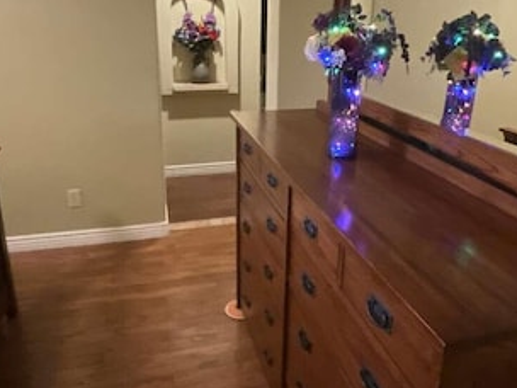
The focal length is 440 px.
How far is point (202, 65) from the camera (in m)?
4.094
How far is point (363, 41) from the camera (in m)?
1.408
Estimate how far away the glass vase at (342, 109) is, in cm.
141.2
